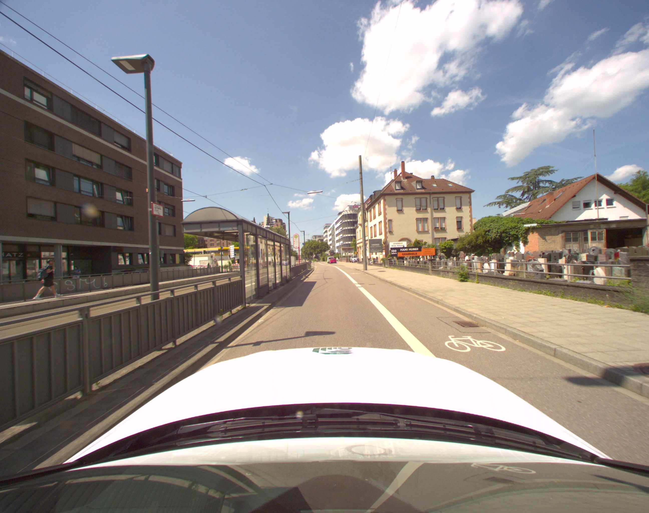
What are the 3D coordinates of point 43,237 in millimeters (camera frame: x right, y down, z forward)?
(-23187, -1443, 19740)

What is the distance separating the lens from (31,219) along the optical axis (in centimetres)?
1897

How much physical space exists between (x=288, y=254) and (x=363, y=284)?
5.14 meters

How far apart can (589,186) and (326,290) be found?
46.1 meters

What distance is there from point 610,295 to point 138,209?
3849cm

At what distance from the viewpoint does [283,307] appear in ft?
24.9

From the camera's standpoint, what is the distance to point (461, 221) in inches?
1581

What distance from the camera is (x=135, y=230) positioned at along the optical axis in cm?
2885

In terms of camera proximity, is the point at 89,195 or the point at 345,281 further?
the point at 89,195

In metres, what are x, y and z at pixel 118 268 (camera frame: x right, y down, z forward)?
(-22.96, 1.49, 26.50)

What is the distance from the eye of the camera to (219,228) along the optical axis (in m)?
7.28

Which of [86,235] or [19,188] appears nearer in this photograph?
[19,188]

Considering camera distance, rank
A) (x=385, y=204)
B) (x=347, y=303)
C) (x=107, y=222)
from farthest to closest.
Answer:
1. (x=385, y=204)
2. (x=107, y=222)
3. (x=347, y=303)

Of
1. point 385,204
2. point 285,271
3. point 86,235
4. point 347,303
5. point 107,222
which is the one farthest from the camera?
point 385,204

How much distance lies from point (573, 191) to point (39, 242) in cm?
6224

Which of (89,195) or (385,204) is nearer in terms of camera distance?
(89,195)

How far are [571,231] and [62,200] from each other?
4396cm

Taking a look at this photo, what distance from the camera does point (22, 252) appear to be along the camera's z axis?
1995 centimetres

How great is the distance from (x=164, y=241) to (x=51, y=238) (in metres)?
13.6

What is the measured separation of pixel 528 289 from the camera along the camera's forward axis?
26.0 feet

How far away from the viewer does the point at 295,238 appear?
23.2m

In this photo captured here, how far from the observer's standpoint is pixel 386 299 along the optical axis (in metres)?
8.64

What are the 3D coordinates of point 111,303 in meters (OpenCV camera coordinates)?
(-2.61, 0.57, 2.91)
